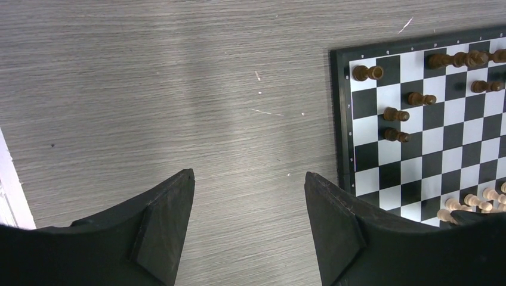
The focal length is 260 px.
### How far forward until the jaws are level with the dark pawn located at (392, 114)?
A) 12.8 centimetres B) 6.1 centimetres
A)

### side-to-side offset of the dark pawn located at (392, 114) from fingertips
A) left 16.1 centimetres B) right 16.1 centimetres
B)

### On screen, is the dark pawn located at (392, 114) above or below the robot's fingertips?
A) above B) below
A)

